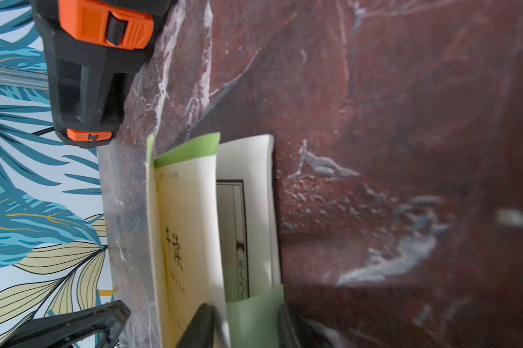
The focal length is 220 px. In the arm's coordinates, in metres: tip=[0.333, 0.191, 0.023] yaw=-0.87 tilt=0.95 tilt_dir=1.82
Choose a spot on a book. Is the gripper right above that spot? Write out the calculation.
Book: pixel (214, 252)
Where the gripper would land: (246, 315)
Offset right in the image ≈ -0.010 m
Offset up in the image ≈ 0.025 m
Image right, in the arm's axes = (cos(yaw), sin(yaw)) = (cos(-0.87), sin(-0.87)) = (0.645, -0.764)
Image up, in the arm's axes = (-sin(yaw), cos(yaw)) = (0.764, 0.645)
Move = offset right × image right + offset up × image up = -0.010 × (0.645, -0.764) + 0.025 × (0.764, 0.645) = (0.013, 0.024) m
Goal = tip + move = (0.333, 0.191) + (0.013, 0.024) = (0.346, 0.215) m
Distance to move = √(0.013² + 0.024²) = 0.027 m
Lined up (within 0.02 m)? 0.027 ≥ 0.02, so no
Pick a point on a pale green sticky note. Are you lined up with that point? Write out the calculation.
Pale green sticky note: pixel (251, 314)
Where the gripper would land: (246, 315)
Offset right in the image ≈ 0.005 m
Offset up in the image ≈ 0.005 m
Image right, in the arm's axes = (cos(yaw), sin(yaw)) = (cos(-0.87), sin(-0.87)) = (0.645, -0.764)
Image up, in the arm's axes = (-sin(yaw), cos(yaw)) = (0.764, 0.645)
Move = offset right × image right + offset up × image up = 0.005 × (0.645, -0.764) + 0.005 × (0.764, 0.645) = (0.007, -0.001) m
Goal = tip + move = (0.333, 0.191) + (0.007, -0.001) = (0.340, 0.190) m
Distance to move = √(0.007² + (-0.001)²) = 0.007 m
Lined up (within 0.02 m)? 0.007 < 0.02, so yes
